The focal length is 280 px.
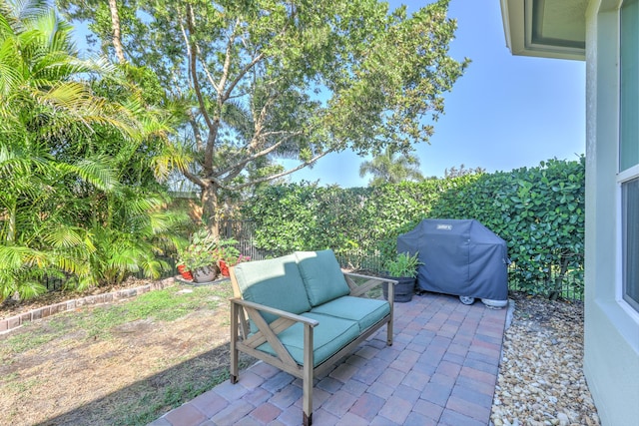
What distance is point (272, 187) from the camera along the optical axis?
25.1ft

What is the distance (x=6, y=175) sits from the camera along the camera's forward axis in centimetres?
345

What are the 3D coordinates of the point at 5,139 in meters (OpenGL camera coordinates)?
(-3.79, 0.89, -3.36)

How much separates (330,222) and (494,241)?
11.5 ft

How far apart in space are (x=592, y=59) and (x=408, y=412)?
3260mm

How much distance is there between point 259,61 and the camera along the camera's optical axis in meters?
6.75

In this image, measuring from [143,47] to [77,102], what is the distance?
4.17 metres

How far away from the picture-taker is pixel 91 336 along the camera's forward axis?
3.31 meters

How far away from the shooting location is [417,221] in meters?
5.62

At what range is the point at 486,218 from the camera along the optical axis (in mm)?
4750

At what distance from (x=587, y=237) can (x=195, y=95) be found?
702 cm

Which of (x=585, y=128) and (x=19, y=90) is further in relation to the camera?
(x=19, y=90)

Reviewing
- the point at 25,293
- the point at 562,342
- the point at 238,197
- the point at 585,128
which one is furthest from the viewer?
the point at 238,197

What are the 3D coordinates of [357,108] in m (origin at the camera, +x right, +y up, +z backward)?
(0.84, 2.29, -6.08)

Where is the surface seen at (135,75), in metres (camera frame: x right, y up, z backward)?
(-3.19, 2.39, -4.83)

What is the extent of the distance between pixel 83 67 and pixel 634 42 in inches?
234

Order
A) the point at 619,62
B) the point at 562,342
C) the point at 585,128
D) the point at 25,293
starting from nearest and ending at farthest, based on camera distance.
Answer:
1. the point at 619,62
2. the point at 585,128
3. the point at 562,342
4. the point at 25,293

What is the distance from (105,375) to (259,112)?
7317mm

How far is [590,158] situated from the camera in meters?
2.48

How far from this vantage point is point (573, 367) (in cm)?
262

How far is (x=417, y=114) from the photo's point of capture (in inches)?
281

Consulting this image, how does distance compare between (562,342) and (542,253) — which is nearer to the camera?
(562,342)

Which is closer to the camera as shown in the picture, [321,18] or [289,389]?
[289,389]
